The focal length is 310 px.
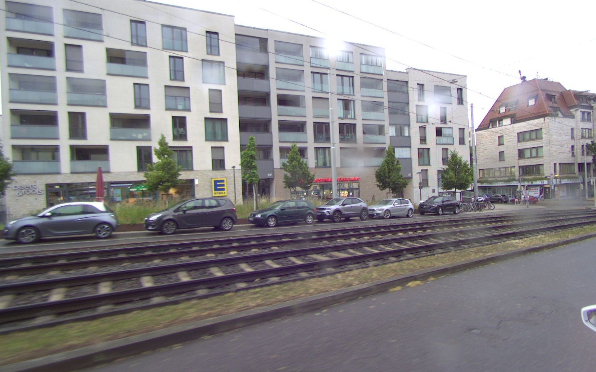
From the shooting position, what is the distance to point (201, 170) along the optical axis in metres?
30.9

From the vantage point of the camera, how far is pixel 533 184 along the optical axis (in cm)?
5738

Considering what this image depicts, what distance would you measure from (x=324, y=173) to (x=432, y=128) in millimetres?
18447

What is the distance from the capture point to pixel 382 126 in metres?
40.1

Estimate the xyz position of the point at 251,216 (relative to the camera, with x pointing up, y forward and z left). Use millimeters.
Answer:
(-1491, 16548, 2616)

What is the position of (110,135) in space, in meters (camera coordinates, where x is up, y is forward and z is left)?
(4.64, 27.73, 17.23)

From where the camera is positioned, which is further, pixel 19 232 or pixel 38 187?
pixel 38 187

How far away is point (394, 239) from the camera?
33.1ft

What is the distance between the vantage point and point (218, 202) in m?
15.1

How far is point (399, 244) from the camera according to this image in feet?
30.6

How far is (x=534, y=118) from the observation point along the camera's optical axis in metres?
56.7

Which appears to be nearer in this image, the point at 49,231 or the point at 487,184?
the point at 49,231

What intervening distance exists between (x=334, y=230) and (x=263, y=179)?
25.8 m

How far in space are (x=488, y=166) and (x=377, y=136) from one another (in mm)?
40040

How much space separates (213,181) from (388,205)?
17.8 meters

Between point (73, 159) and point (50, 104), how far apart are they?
15.5 ft

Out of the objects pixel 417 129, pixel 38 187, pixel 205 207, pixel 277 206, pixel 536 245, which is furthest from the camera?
pixel 417 129

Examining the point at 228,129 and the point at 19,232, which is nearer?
the point at 19,232

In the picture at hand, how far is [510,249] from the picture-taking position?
7476mm

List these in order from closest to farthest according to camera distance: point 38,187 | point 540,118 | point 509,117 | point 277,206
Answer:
point 277,206 < point 38,187 < point 540,118 < point 509,117

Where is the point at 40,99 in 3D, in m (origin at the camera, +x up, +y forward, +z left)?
(7.25, 25.84, 21.93)

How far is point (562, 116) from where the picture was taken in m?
57.0

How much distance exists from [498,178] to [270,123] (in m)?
52.8
